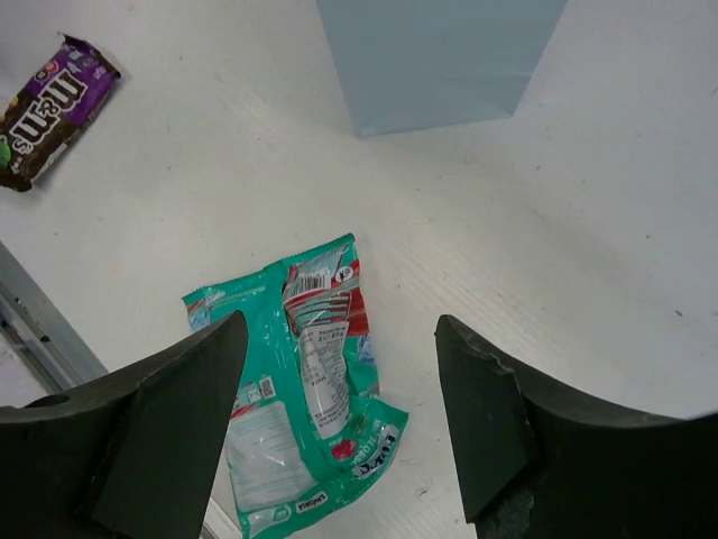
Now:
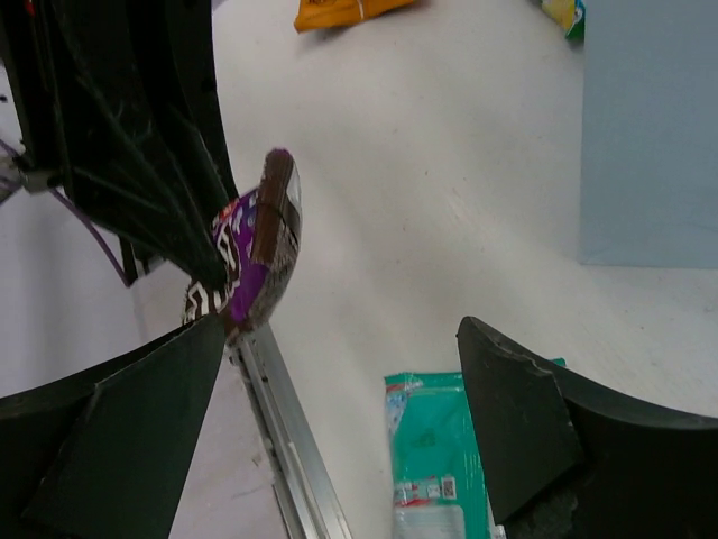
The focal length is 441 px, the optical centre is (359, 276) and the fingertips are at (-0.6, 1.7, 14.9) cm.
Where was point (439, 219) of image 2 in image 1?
[206, 111]
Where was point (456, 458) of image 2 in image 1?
[268, 357]
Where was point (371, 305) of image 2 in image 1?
[150, 224]
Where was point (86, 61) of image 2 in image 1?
out of view
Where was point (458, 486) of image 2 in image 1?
[275, 383]
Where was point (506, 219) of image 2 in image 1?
[278, 101]
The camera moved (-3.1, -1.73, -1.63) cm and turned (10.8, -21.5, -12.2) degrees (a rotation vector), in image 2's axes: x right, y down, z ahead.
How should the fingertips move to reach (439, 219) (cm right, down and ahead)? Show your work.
Match in image 1: (206, 111)
Lens distortion: small
With the camera's turn undone = (206, 111) rotated by (-10.8, 21.5, 12.2) degrees = (406, 197)
Parallax in x = 406 - 439 = -33 px
Pixels from centre = 406 - 359 = 47 px
Depth = (focal length * move right - pixels from centre * move ahead) / parallax = (441 * (-3.1) - 47 * (-1.63)) / (-33) = (-1367.1 - (-76.61)) / (-33) = -1290.49 / (-33) = 39.1 cm
Right of the camera = (x - centre x) * depth / focal length = (439 - 359) * 39.1 / 441 = 7.1 cm
Down from the camera = (y - centre y) * depth / focal length = (219 - 276) * 39.1 / 441 = -5.1 cm
From the fingertips = (right, down, depth) - fingertips = (7.1, -5.1, 39.1) - (-0.6, 1.7, 14.9) = (7.7, -6.8, 24.2) cm
Would closing now pinch that exact spot? no
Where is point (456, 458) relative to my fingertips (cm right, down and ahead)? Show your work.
Match in image 1: (268, 357)
Lens distortion: small
With the camera's turn undone = (268, 357) rotated by (-10.8, 21.5, 12.2) degrees = (409, 441)
Parallax in x = 409 - 456 = -47 px
Pixels from centre = 409 - 359 = 50 px
Depth = (focal length * move right - pixels from centre * move ahead) / parallax = (441 * (-3.1) - 50 * (-1.63)) / (-47) = (-1367.1 - (-81.5)) / (-47) = -1285.6 / (-47) = 27.4 cm
Right of the camera = (x - centre x) * depth / focal length = (456 - 359) * 27.4 / 441 = 6.0 cm
Down from the camera = (y - centre y) * depth / focal length = (458 - 276) * 27.4 / 441 = 11.3 cm
From the fingertips = (right, down, depth) - fingertips = (6.0, 11.3, 27.4) - (-0.6, 1.7, 14.9) = (6.6, 9.6, 12.5) cm
Would closing now pinch that exact spot? no
